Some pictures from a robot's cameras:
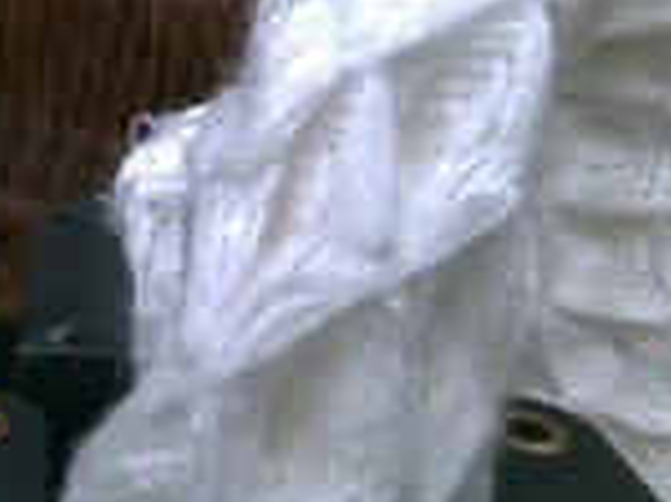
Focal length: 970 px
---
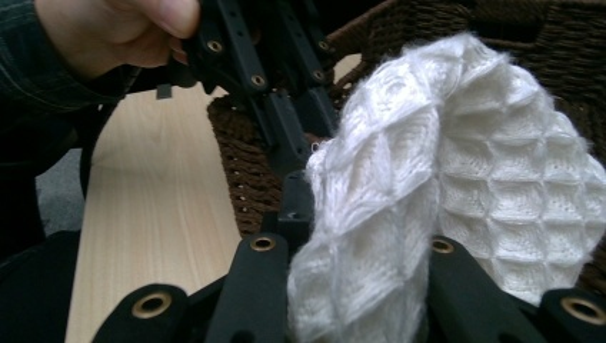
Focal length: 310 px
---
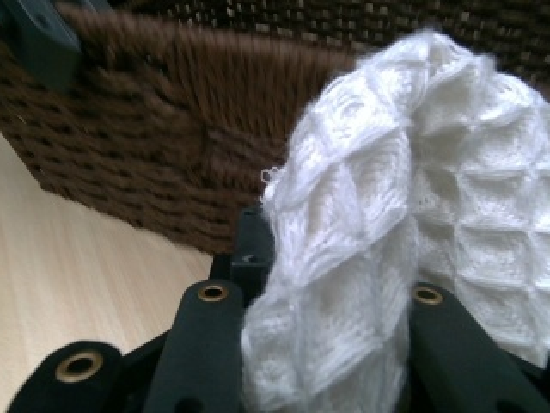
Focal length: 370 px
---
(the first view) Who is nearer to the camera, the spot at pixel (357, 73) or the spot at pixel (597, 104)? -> the spot at pixel (357, 73)
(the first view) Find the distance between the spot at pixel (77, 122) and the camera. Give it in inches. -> 5.4 inches
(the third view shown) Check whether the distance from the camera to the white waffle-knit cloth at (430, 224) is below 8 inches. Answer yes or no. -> yes
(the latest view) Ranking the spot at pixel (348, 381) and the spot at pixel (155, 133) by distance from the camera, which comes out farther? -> the spot at pixel (155, 133)
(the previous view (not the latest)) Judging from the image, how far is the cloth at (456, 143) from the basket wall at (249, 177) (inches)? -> 5.0 inches
